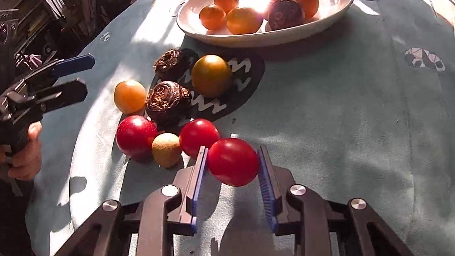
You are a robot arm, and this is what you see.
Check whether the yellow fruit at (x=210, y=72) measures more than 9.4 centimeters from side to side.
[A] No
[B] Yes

A

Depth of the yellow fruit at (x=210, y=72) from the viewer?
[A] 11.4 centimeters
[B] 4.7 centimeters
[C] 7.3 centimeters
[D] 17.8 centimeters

D

